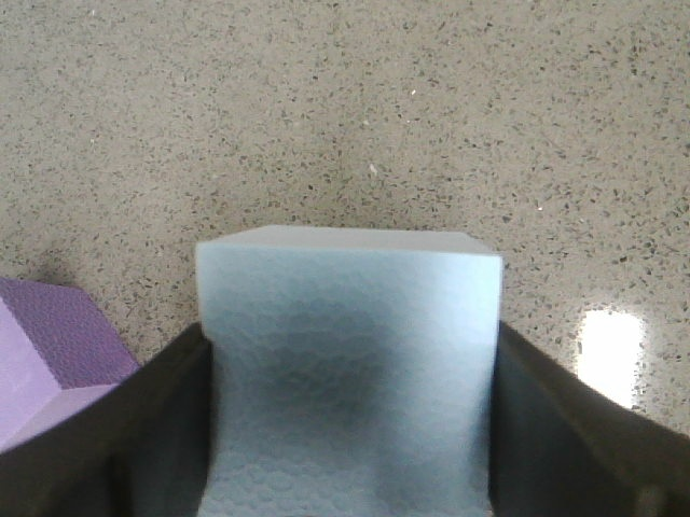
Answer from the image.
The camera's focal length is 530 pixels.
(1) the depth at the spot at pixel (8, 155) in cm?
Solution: Maybe 29.7 centimetres.
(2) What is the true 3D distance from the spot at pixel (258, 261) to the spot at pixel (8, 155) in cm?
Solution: It comes to 26.6 centimetres.
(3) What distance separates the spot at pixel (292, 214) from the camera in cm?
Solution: 25.8 centimetres, roughly.
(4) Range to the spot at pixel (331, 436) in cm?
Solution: It's about 10.1 centimetres away.
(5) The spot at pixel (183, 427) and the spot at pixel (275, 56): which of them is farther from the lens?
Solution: The spot at pixel (275, 56) is the more distant one.
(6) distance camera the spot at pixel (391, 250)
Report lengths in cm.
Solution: Roughly 9.7 centimetres.
